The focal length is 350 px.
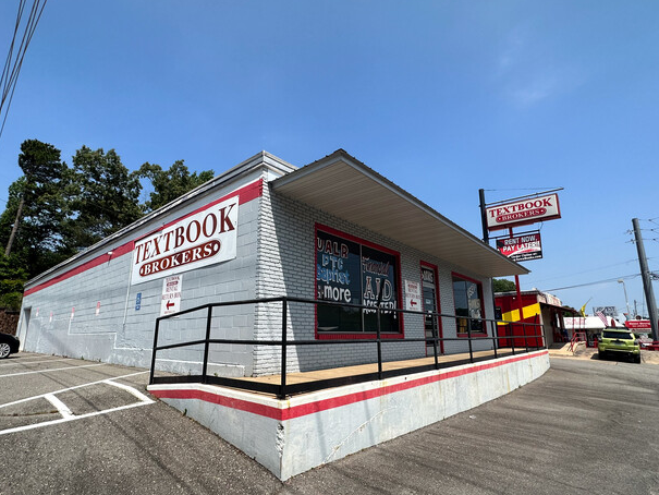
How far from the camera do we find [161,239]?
9.11 metres

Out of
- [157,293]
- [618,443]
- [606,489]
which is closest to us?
[606,489]

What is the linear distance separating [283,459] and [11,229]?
1765 inches

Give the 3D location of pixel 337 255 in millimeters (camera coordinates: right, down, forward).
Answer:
(181, 208, 8179)

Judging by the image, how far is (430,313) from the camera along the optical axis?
5.80 m

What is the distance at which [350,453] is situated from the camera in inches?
158

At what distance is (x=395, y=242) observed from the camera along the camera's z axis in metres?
10.2

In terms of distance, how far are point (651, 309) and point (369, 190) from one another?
34400 millimetres

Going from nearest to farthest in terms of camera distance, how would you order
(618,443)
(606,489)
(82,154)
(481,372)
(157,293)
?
(606,489) → (618,443) → (481,372) → (157,293) → (82,154)

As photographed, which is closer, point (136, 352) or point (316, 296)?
point (316, 296)

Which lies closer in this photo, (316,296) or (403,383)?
(403,383)

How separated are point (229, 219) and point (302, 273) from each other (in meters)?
1.86

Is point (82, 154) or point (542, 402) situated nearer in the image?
point (542, 402)

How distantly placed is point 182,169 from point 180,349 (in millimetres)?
29330

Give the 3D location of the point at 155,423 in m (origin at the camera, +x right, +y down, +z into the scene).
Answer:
(-2.20, 2.22, 4.25)

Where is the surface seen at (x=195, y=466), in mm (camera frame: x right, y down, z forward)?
(-1353, 2210, 3393)

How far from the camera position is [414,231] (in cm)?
940

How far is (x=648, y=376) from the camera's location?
1290 cm

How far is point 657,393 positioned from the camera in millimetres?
9341

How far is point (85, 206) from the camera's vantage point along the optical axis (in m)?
30.4

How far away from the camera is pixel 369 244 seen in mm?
9196

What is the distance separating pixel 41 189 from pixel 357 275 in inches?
1611

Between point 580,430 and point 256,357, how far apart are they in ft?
17.7
